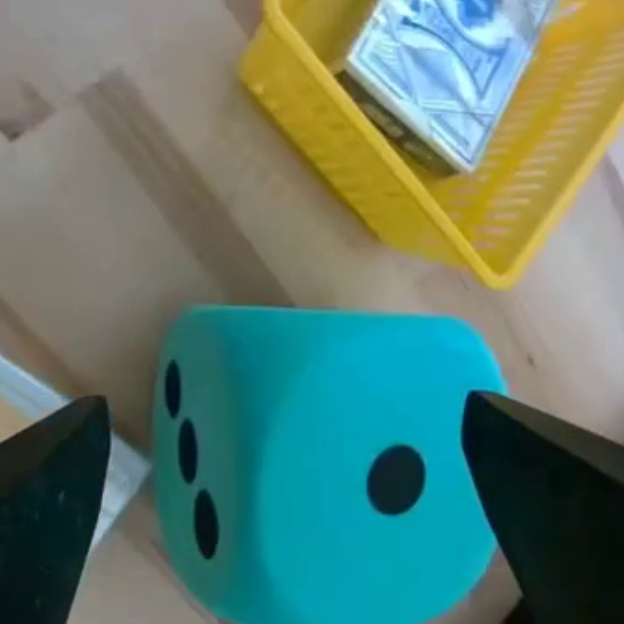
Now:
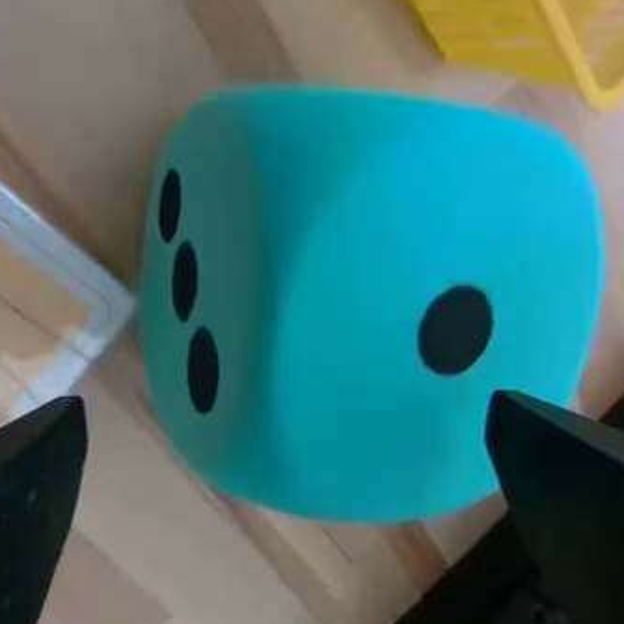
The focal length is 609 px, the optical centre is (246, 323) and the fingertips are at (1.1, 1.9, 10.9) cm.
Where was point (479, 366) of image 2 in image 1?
[419, 505]
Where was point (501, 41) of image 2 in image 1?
[420, 238]
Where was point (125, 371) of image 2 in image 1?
[143, 525]
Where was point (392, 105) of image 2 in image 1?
[330, 320]
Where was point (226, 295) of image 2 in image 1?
[220, 465]
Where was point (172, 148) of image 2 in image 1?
[171, 342]
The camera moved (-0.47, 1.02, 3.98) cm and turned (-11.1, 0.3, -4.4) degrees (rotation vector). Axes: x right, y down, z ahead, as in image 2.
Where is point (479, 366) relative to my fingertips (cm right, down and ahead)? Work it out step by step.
Same point in image 1: (419, 505)
Lens distortion: small
With the camera's turn undone = (419, 505) rotated by (11.1, -0.3, 4.4) degrees = (399, 394)
Disparity in x = 399 - 479 = -80 px
Pixels from centre = 399 - 246 = 153 px
Depth = (focal length × move right - pixels from centre × move ahead) / disparity = (609 × (-0.47) - 153 × 3.98) / (-80) = (-286.23 - 608.94) / (-80) = -895.17 / (-80) = 11.2 cm
Right of the camera = (x - centre x) × depth / focal length = (479 - 246) × 11.2 / 609 = 4.3 cm
Down from the camera = (y - centre y) × depth / focal length = (366 - 323) × 11.2 / 609 = 0.8 cm
From the fingertips = (right, down, depth) - fingertips = (4.3, 0.8, 11.2) - (1.1, 1.9, 10.9) = (3.2, -1.1, 0.3) cm
Would the fingertips close on that exact spot? maybe
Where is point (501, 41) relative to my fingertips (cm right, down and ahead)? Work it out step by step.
Same point in image 1: (420, 238)
Lens distortion: small
With the camera's turn undone = (420, 238) rotated by (11.1, -0.3, 4.4) degrees = (435, 128)
Disparity in y = 128 - 41 = 87 px
Pixels from centre = 128 - 323 = -195 px
Depth = (focal length × move down - pixels from centre × move ahead) / disparity = (609 × 1.02 - (-195) × 3.98) / 87 = (621.18 - (-776.1)) / 87 = 1397.28 / 87 = 16.1 cm
Right of the camera = (x - centre x) × depth / focal length = (501 - 246) × 16.1 / 609 = 6.7 cm
Down from the camera = (y - centre y) × depth / focal length = (41 - 323) × 16.1 / 609 = -7.5 cm
From the fingertips = (right, down, depth) - fingertips = (6.7, -7.5, 16.1) - (1.1, 1.9, 10.9) = (5.6, -9.4, 5.2) cm
Would the fingertips close on that exact spot? no
